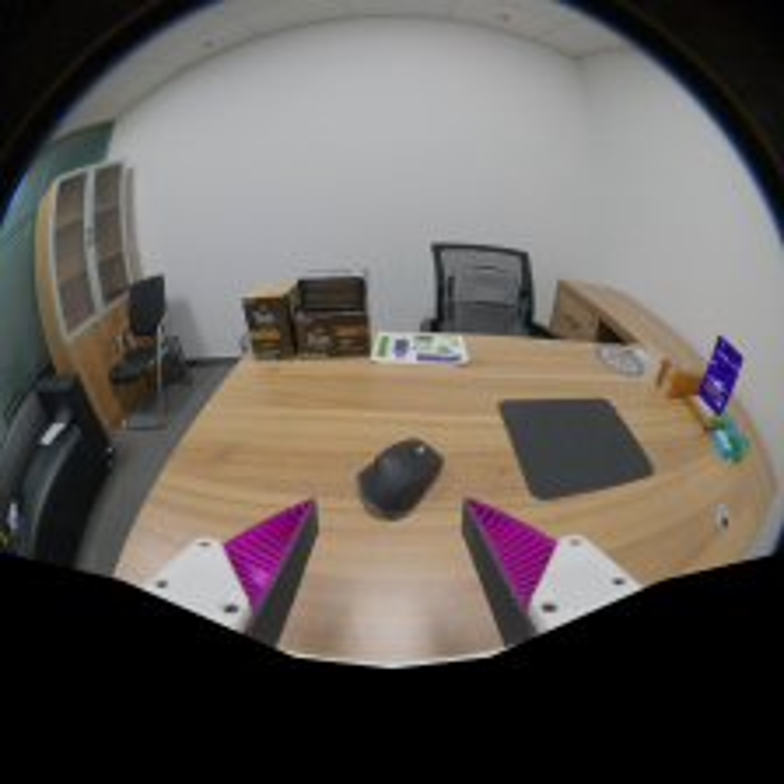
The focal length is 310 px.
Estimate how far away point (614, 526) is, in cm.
28.5
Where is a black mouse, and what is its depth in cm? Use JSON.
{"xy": [400, 474], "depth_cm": 33.1}
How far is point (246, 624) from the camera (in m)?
0.06
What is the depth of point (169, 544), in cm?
26.2
